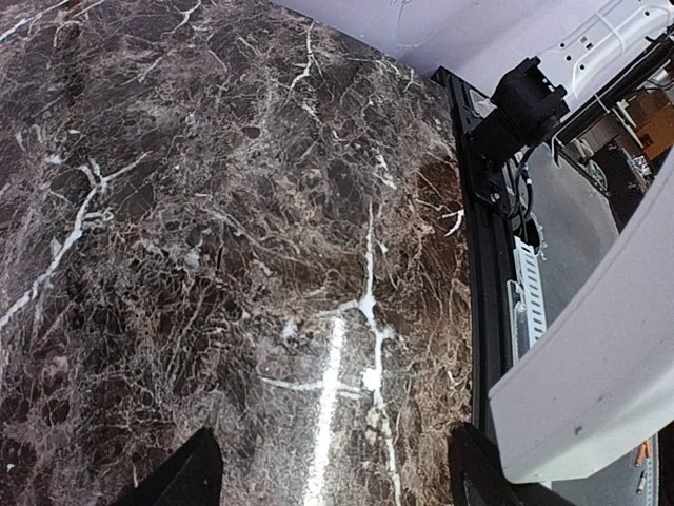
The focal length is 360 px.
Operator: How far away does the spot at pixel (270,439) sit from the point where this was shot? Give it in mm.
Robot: 199mm, roughly.
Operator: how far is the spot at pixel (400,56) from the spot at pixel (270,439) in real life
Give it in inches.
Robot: Somewhere around 24in.
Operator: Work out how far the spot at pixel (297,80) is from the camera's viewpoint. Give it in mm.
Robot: About 365mm.
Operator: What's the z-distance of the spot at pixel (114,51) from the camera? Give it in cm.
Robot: Estimated at 28cm.
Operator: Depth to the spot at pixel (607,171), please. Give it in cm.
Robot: 264cm, roughly.
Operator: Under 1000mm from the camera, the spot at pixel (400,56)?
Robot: Yes
